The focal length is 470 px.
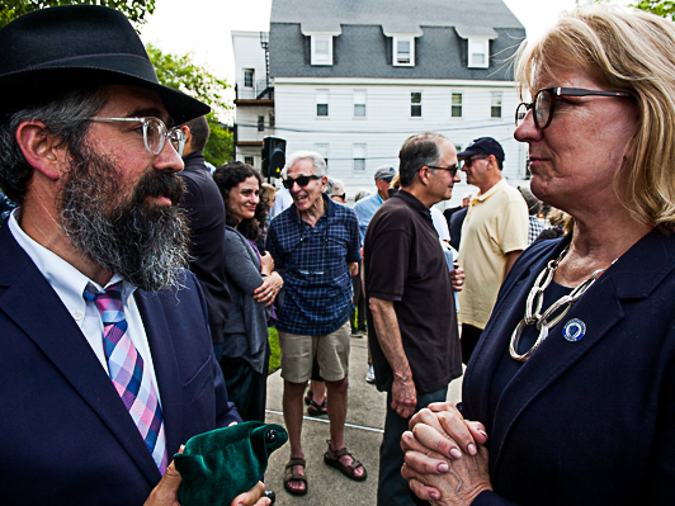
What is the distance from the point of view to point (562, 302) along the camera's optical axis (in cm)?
139

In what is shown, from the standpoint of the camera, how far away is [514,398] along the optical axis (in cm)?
128

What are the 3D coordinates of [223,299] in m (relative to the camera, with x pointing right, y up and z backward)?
(-0.81, -0.33, -3.32)

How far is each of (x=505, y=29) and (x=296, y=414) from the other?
1311 inches

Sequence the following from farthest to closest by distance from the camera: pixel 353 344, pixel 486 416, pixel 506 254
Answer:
pixel 353 344
pixel 506 254
pixel 486 416

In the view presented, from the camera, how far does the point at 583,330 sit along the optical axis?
122 centimetres

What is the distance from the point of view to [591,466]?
1133mm

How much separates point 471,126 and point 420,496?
28.6 meters

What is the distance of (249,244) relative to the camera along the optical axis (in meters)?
3.78

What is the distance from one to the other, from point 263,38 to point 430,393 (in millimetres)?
36769

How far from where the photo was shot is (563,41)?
1389 mm

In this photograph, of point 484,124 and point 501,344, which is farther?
point 484,124

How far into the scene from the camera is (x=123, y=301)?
1570 millimetres

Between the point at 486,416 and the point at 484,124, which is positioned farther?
the point at 484,124

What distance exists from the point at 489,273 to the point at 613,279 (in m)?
2.94

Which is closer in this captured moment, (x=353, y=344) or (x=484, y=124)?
(x=353, y=344)

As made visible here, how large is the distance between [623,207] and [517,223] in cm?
267

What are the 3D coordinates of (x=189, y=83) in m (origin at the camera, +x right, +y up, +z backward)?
(-8.53, 9.82, -27.05)

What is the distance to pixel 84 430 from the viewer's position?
121 cm

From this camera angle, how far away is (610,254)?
4.54 ft

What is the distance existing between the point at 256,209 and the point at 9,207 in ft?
7.89

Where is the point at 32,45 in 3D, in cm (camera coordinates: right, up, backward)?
(-95, 65, -146)

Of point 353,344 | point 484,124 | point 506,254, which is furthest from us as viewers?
point 484,124
